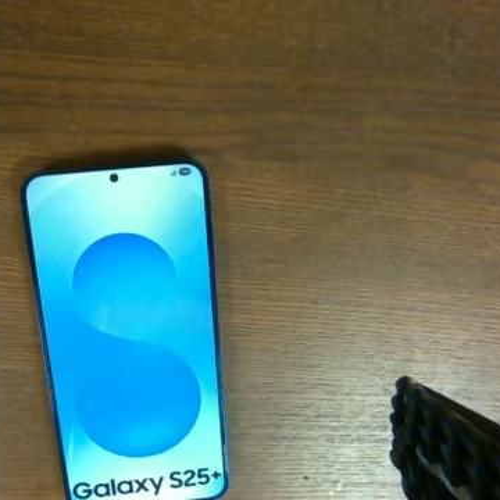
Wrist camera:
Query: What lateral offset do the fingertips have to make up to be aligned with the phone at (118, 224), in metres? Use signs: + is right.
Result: -0.027
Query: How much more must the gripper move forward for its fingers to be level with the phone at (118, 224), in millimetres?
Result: 100
